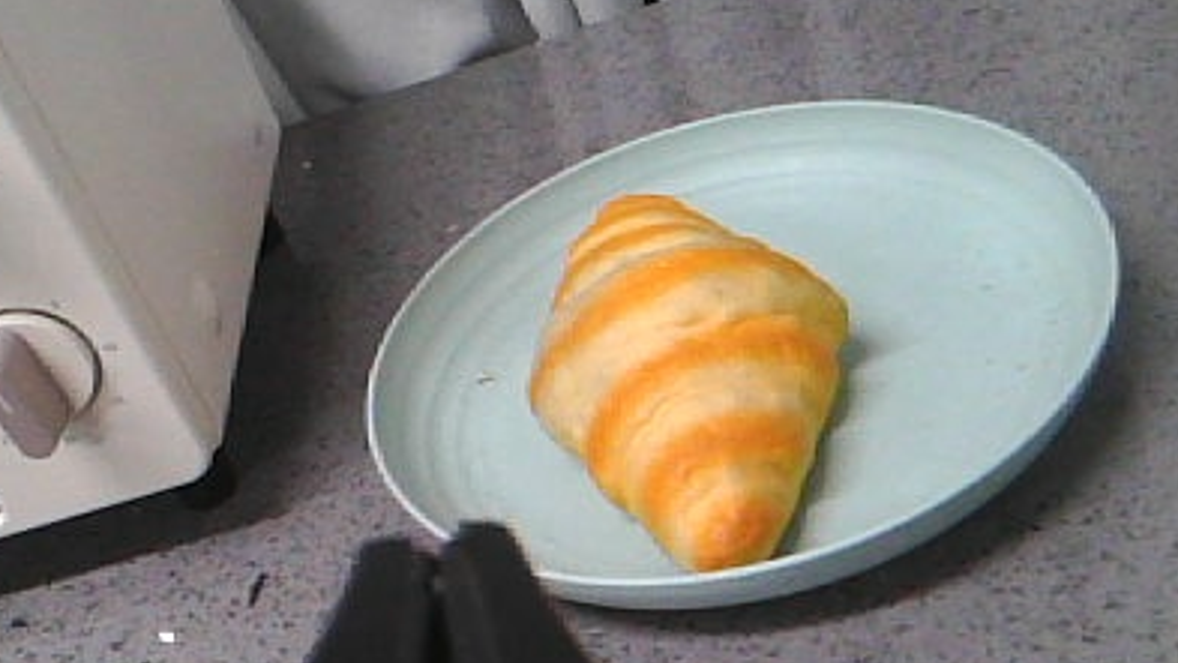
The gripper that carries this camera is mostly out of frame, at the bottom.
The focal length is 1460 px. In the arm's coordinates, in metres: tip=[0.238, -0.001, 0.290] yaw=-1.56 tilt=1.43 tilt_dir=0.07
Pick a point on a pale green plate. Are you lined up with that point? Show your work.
Pale green plate: at (975, 277)
Spot straight below the gripper: below the image
Gap right in the image ≈ 0.090 m
Gap up in the image ≈ 0.257 m
Image right, in the arm's axes = (cos(yaw), sin(yaw)) = (cos(-1.56), sin(-1.56)) = (0.011, -1.000)
Image up, in the arm's axes = (-sin(yaw), cos(yaw)) = (1.000, 0.011)
Move = gap right * image right + gap up * image up = 0.090 * (0.011, -1.000) + 0.257 * (1.000, 0.011) = (0.258, -0.087) m
Goal = tip + move = (0.238, -0.001) + (0.258, -0.087) = (0.496, -0.088) m
Distance to move = sqrt(0.258^2 + (-0.087)^2) = 0.272 m
Lined up (within 0.02 m)? 0.272 >= 0.02, so no
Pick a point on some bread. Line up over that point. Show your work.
Bread: at (690, 373)
Spot straight below the gripper: below the image
Gap right in the image ≈ 0.012 m
Gap up in the image ≈ 0.207 m
Image right, in the arm's axes = (cos(yaw), sin(yaw)) = (cos(-1.56), sin(-1.56)) = (0.011, -1.000)
Image up, in the arm's axes = (-sin(yaw), cos(yaw)) = (1.000, 0.011)
Move = gap right * image right + gap up * image up = 0.012 * (0.011, -1.000) + 0.207 * (1.000, 0.011) = (0.207, -0.010) m
Goal = tip + move = (0.238, -0.001) + (0.207, -0.010) = (0.445, -0.011) m
Distance to move = sqrt(0.207^2 + (-0.010)^2) = 0.207 m
Lined up before the move (within 0.02 m)? 0.207 >= 0.02, so no
